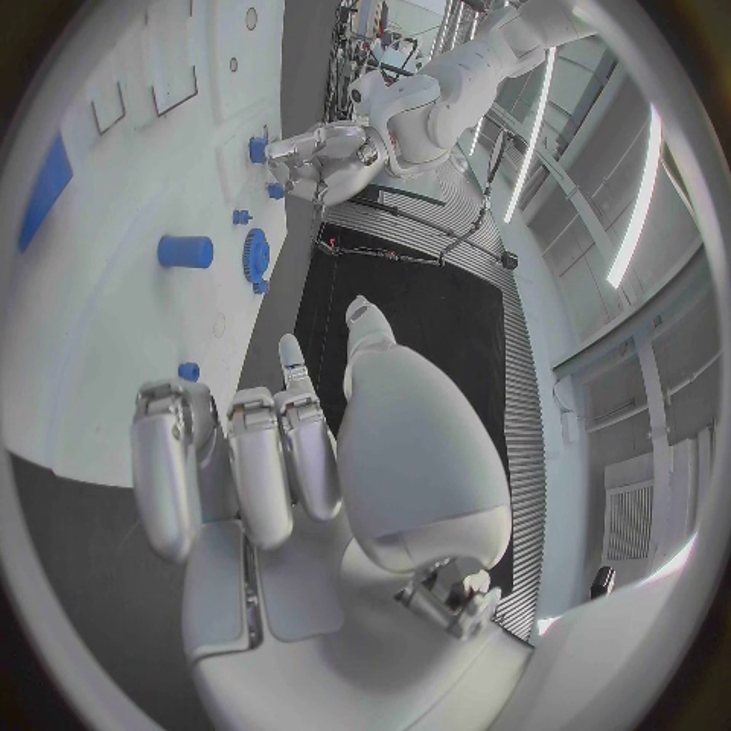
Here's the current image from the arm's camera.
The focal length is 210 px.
In camera coordinates, the point at (369, 287) has a depth of 41.3 in.
The picture puts the point at (293, 270) at a depth of 20.2 in.
In the real scene, the point at (513, 297) and the point at (465, 210) are separated by 40.8 in, point to point.
